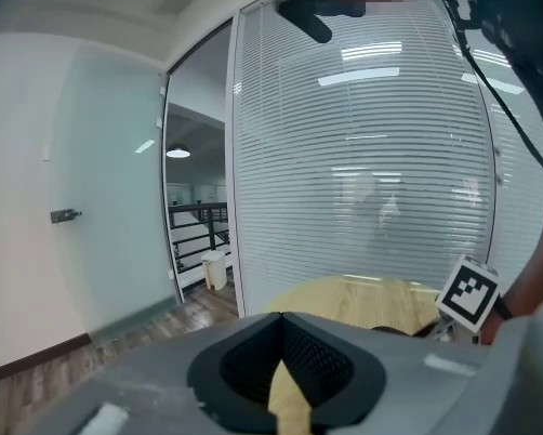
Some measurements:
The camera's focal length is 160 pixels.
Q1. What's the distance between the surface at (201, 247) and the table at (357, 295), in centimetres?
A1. In the real scene, the surface at (201, 247) and the table at (357, 295) are separated by 200.0 cm, point to point.

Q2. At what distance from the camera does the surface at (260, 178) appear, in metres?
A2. The surface at (260, 178) appears at a camera distance of 0.739 m.

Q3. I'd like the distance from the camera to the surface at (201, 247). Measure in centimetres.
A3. The surface at (201, 247) appears at a camera distance of 202.8 cm.

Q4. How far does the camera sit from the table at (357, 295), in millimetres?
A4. Looking through the camera, the table at (357, 295) is about 415 mm away.

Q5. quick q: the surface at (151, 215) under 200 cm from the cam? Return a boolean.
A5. true

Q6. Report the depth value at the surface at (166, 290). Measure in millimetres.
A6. The distance from the camera to the surface at (166, 290) is 1316 mm.

